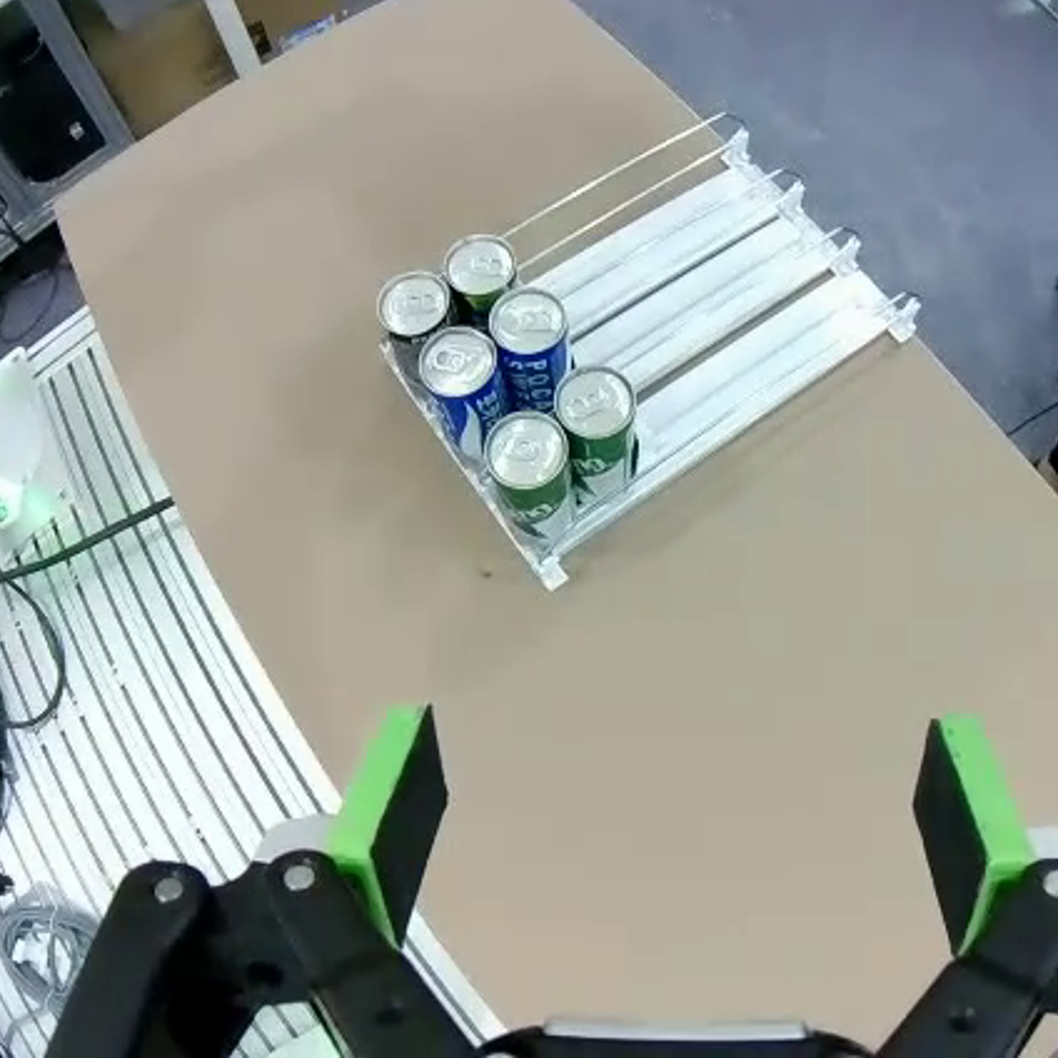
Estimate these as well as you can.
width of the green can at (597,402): 4.2 cm
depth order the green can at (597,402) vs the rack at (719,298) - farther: the rack
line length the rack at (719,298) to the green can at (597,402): 23.3 cm
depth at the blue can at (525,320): 58.0 cm
